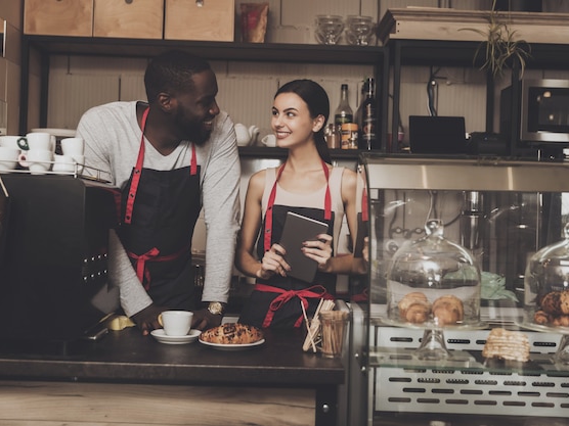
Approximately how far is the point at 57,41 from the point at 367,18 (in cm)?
154

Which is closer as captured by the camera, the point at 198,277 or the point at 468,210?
the point at 468,210

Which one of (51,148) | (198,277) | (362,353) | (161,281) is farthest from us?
(198,277)

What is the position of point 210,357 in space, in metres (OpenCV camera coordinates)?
(-0.15, 0.30, 1.38)

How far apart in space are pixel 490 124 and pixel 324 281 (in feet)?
5.73

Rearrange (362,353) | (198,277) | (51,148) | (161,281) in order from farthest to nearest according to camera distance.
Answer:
1. (198,277)
2. (161,281)
3. (51,148)
4. (362,353)

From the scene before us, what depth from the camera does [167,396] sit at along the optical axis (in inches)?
52.5

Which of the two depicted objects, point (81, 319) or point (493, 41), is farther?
point (493, 41)

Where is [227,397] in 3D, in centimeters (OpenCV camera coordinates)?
(-11, 37, 134)

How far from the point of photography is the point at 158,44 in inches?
128

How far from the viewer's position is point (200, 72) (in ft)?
6.24

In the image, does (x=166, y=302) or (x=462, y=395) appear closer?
(x=462, y=395)

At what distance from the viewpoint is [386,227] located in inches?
50.7

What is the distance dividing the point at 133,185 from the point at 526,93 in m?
2.07

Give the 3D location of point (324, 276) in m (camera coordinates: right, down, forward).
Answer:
(0.14, 0.22, 2.36)

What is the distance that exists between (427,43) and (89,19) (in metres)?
1.65

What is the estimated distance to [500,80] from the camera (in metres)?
3.64

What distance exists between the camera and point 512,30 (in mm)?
3203

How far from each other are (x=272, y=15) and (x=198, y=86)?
1.91 metres

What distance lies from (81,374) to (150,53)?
2539 mm

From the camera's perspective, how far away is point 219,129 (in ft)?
6.82

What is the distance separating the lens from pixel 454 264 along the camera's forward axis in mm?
1278

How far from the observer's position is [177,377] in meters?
1.30
